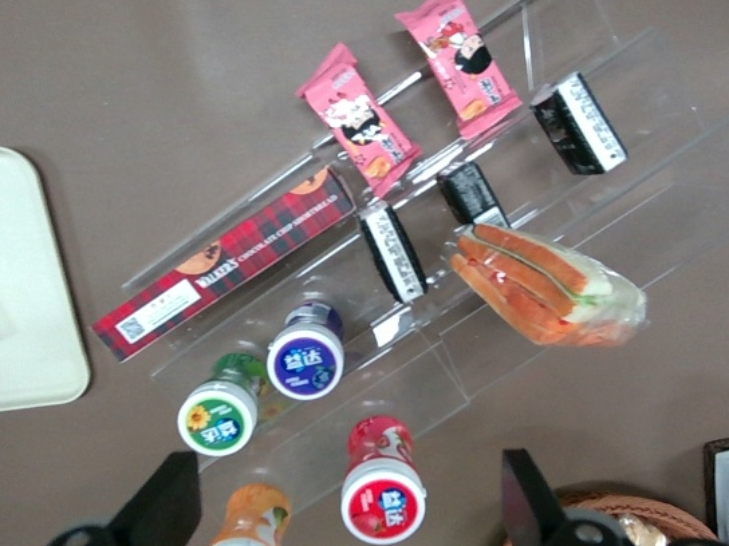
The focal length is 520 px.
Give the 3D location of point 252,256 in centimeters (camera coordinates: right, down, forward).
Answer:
(-9.0, -1.3, 42.0)

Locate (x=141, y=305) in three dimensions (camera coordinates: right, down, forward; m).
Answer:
(-0.182, 0.027, 0.429)

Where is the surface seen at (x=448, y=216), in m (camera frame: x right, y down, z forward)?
(0.084, -0.057, 0.514)

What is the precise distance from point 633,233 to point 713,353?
0.565 feet

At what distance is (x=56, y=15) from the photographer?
488mm

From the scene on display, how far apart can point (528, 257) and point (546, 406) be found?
1.040ft

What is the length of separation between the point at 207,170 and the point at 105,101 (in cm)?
11.3

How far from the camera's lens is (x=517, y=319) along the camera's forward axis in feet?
1.001

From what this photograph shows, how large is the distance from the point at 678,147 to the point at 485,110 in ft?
0.720

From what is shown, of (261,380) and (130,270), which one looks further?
(130,270)

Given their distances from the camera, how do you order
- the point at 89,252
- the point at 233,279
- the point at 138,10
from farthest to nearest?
the point at 89,252, the point at 138,10, the point at 233,279

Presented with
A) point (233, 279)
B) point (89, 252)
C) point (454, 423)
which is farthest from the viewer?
point (454, 423)

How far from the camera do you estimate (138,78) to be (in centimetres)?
49.8

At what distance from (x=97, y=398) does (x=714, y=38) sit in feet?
2.395

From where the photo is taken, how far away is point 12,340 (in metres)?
0.550

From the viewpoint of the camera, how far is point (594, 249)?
1.731 feet

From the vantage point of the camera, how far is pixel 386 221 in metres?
0.381

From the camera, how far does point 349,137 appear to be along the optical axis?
17.45 inches

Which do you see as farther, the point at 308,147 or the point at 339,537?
the point at 339,537

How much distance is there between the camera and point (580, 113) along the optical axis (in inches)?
14.33

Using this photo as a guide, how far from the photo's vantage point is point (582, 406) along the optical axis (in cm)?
56.5

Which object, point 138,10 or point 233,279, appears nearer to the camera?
point 233,279

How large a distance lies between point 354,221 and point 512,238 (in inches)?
8.16
